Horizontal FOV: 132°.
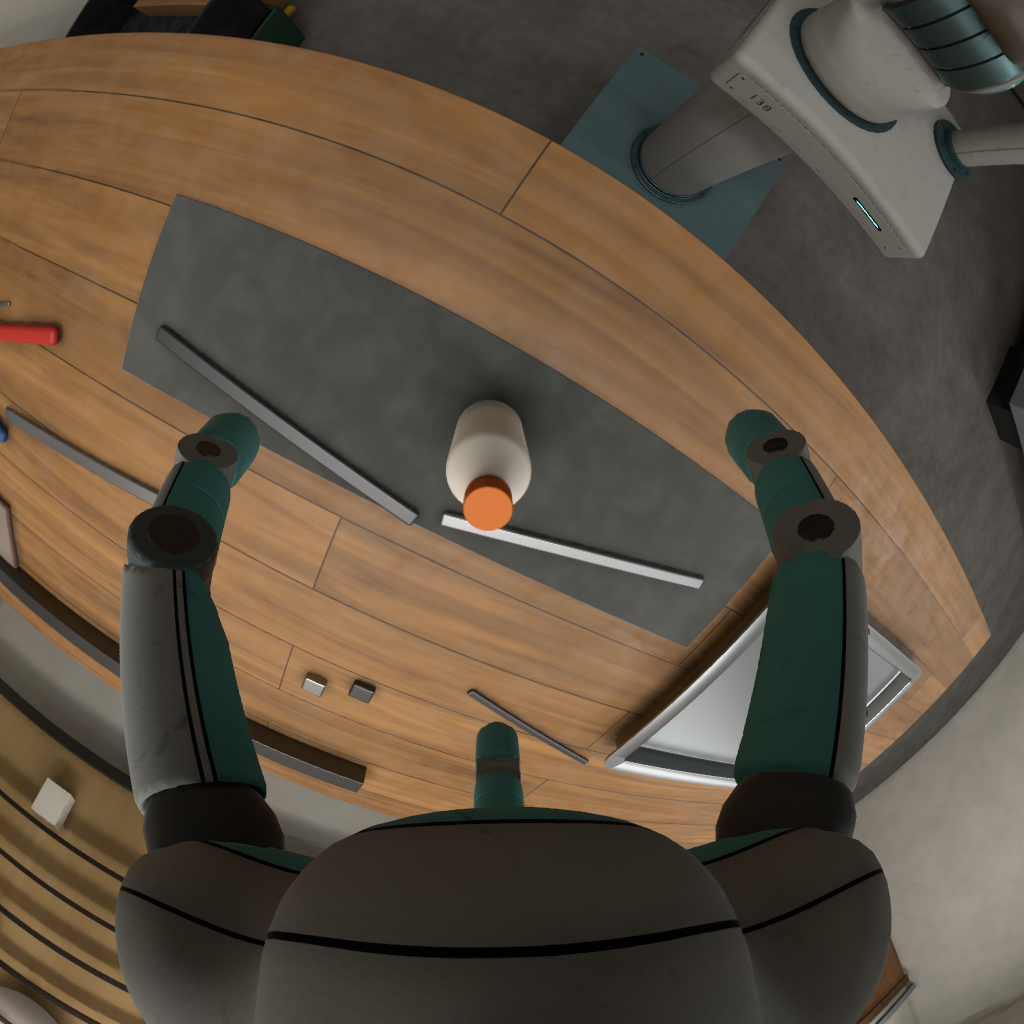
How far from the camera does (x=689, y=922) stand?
0.062 ft

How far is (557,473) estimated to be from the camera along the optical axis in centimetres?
46.6

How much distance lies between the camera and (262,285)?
358mm

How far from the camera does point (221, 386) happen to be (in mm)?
393

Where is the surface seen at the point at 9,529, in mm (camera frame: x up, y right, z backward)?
(-33, -942, -444)

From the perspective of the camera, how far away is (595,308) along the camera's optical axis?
0.393 meters

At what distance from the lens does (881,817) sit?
2.985 meters

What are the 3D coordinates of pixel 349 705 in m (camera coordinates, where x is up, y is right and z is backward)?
(-0.307, -0.258, -0.628)

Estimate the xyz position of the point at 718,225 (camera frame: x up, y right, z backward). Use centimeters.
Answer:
(66.4, 47.9, -80.5)

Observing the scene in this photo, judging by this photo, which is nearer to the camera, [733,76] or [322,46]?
[733,76]

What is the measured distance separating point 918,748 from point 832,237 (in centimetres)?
538.7

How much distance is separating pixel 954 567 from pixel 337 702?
3.950 feet

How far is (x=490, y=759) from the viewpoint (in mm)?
185

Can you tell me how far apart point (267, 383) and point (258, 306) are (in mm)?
83

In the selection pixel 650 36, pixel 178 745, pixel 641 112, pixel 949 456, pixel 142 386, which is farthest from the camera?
pixel 949 456

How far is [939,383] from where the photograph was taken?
125.5 centimetres

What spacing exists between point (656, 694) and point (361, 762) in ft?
1.785

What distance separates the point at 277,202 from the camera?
32.3 centimetres

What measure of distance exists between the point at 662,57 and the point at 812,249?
0.792m

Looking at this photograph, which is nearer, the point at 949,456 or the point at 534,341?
the point at 534,341

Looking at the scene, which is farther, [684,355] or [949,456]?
[949,456]

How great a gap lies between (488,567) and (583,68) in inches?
55.25

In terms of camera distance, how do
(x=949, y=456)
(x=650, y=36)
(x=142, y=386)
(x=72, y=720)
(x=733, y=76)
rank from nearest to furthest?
1. (x=733, y=76)
2. (x=142, y=386)
3. (x=650, y=36)
4. (x=72, y=720)
5. (x=949, y=456)
